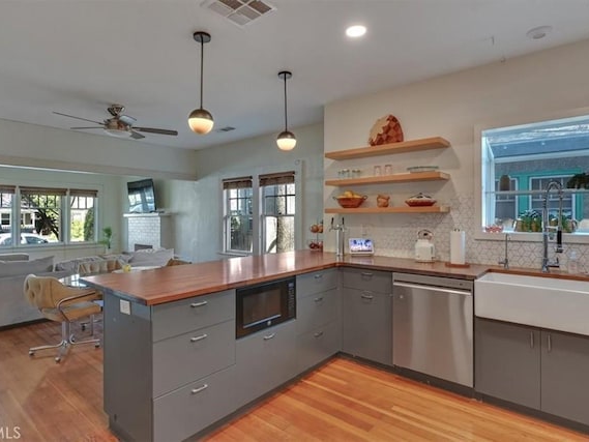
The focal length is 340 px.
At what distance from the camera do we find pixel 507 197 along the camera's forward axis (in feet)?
10.3

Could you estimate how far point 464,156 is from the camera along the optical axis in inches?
127

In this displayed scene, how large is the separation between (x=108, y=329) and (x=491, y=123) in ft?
11.3

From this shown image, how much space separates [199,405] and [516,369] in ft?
7.18

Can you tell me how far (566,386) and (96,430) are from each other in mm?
3097

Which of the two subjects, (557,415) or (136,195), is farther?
(136,195)

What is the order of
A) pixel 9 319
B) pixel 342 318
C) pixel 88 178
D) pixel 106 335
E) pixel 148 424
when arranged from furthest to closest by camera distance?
pixel 88 178
pixel 9 319
pixel 342 318
pixel 106 335
pixel 148 424

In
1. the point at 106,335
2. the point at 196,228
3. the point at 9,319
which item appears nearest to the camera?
the point at 106,335

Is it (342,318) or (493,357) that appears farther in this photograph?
(342,318)

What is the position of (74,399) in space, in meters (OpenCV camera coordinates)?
(-1.69, 1.36, 2.63)

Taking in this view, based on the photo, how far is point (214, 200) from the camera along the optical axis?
259 inches

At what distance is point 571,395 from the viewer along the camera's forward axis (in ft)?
7.39

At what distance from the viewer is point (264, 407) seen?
2525mm

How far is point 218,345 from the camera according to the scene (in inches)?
87.1

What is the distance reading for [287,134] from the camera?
3197 mm

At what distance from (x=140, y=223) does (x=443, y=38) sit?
746 cm

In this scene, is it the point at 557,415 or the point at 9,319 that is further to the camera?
the point at 9,319

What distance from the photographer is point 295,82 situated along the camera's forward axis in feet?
11.4

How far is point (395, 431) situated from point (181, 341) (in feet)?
4.93

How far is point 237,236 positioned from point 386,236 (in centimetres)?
335

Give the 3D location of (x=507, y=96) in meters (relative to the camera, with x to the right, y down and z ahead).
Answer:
(1.85, -1.08, 2.99)

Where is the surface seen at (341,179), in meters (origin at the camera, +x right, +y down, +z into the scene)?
(0.52, -0.46, 3.85)

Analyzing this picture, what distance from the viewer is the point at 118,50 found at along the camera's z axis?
111 inches
